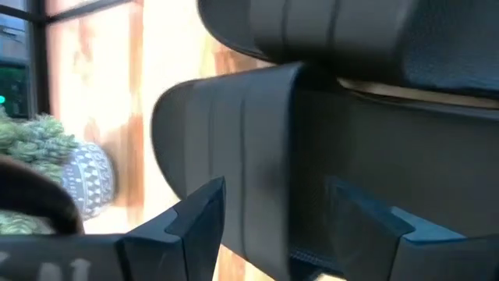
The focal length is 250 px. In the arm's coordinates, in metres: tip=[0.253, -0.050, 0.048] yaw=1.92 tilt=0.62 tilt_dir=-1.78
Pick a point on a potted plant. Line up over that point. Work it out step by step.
Potted plant: at (54, 172)
Spot straight below the gripper: (275, 186)
Offset right in the image ~ -0.222 m
Offset up in the image ~ -0.010 m, ignoring height (the point only appears above the landing spot because of the viewpoint)
Image right, in the arm's axes = (cos(yaw), sin(yaw)) = (cos(1.92), sin(1.92)) = (-0.342, 0.940)
Image up, in the arm's axes = (-sin(yaw), cos(yaw)) = (-0.940, -0.342)
Move = offset right * image right + offset up * image up = -0.222 * (-0.342, 0.940) + (-0.010) * (-0.940, -0.342) = (0.085, -0.205) m
New position = tip + move = (0.253, -0.050) + (0.085, -0.205) = (0.338, -0.255) m
Distance to move = sqrt(0.085**2 + (-0.205)**2) = 0.222 m
Already lined up (within 0.02 m)? 0.222 >= 0.02, so no
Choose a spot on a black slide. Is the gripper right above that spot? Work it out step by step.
Black slide: at (342, 148)
Spot straight below the gripper: (275, 186)
Offset right in the image ~ 0.021 m
Offset up in the image ~ 0.016 m
Image right, in the arm's axes = (cos(yaw), sin(yaw)) = (cos(1.92), sin(1.92)) = (-0.342, 0.940)
Image up, in the arm's axes = (-sin(yaw), cos(yaw)) = (-0.940, -0.342)
Move = offset right * image right + offset up * image up = 0.021 * (-0.342, 0.940) + 0.016 * (-0.940, -0.342) = (-0.022, 0.014) m
New position = tip + move = (0.253, -0.050) + (-0.022, 0.014) = (0.231, -0.036) m
Distance to move = sqrt((-0.022)**2 + 0.014**2) = 0.026 m
Lined up (within 0.02 m)? 0.026 >= 0.02, so no
